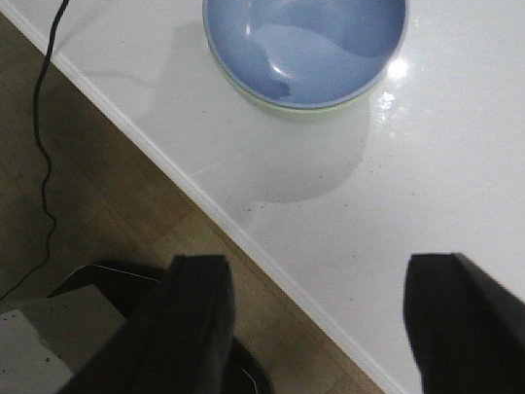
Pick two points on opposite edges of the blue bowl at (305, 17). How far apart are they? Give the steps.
Real size ~ 13.3 cm
Opposite edges: (204, 23), (403, 23)
Size in pixels = 403 - 204 = 199 px
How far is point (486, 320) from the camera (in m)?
0.085
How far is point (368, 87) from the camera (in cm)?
31.0
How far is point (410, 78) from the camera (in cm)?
38.7
